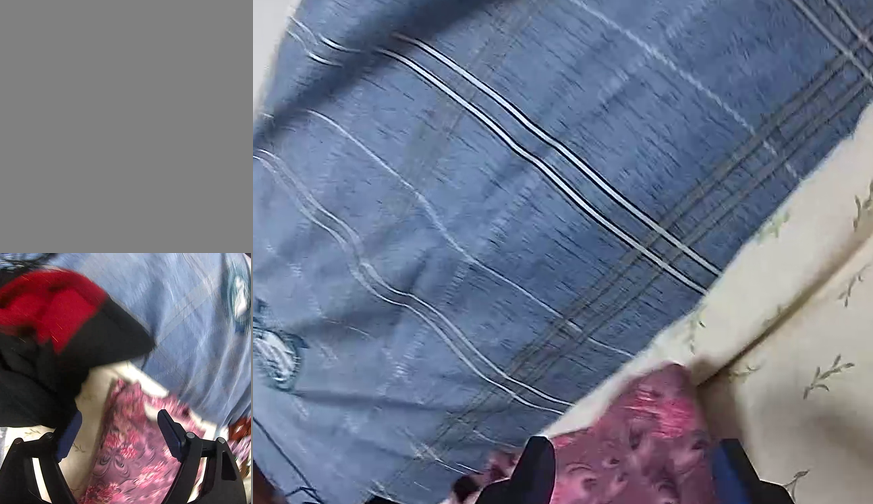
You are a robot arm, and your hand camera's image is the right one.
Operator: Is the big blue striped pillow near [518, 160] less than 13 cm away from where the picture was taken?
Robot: no
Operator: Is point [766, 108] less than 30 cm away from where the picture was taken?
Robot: yes
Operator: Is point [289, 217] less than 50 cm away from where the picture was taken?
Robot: yes
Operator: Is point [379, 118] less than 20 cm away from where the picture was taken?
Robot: no
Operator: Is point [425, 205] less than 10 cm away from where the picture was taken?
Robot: no
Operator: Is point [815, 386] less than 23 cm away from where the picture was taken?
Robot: yes
